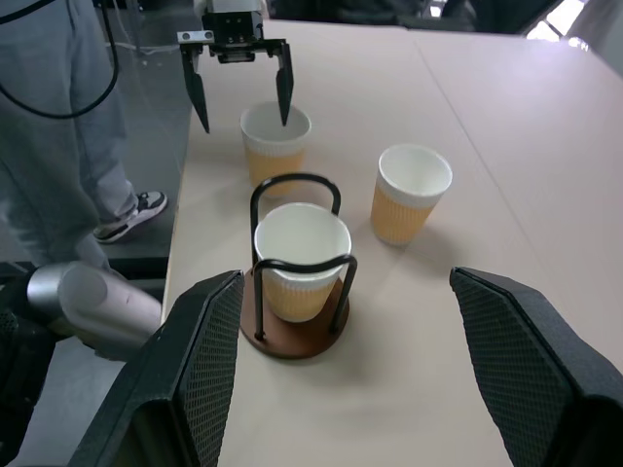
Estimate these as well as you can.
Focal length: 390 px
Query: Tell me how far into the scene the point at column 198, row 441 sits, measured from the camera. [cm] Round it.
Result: 7
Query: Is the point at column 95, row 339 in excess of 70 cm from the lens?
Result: no
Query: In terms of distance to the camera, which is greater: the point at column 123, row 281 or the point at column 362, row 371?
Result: point at column 123, row 281
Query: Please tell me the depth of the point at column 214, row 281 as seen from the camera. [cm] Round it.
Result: 9
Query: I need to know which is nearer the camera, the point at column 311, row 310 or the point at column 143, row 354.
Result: point at column 143, row 354
